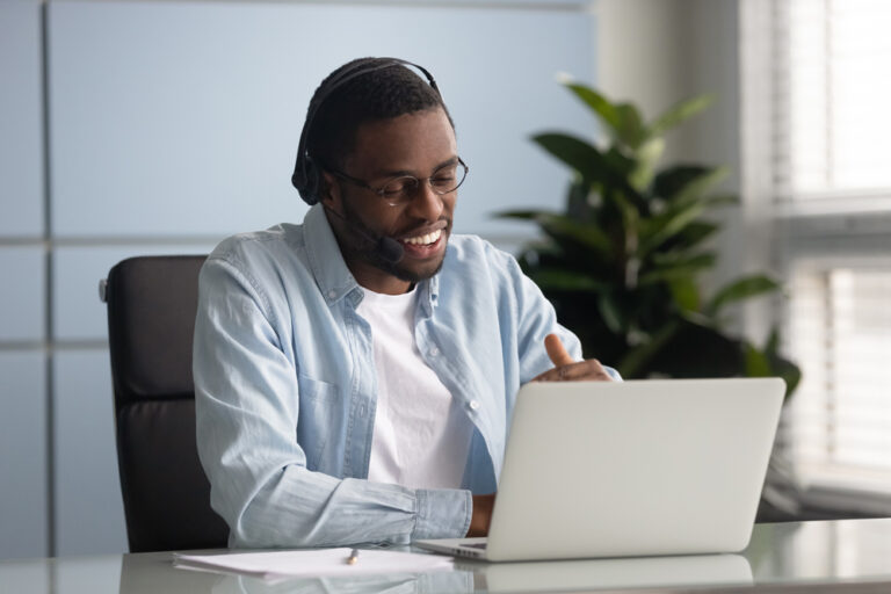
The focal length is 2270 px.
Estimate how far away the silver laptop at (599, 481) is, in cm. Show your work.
Edges: (417, 541), (752, 534)
Physical size ≈ 33.1 cm
Size in the image = √((752 - 417)² + (541 - 534)²) = 335 px
Depth = focal length × physical size / size in the image = 2270 × 33.1 / 335 = 224.3 cm
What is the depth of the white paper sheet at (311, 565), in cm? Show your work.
Edges: (188, 569), (448, 556)
Physical size ≈ 26.1 cm
Size in the image = √((448 - 188)² + (569 - 556)²) = 260 px
Depth = focal length × physical size / size in the image = 2270 × 26.1 / 260 = 227.9 cm
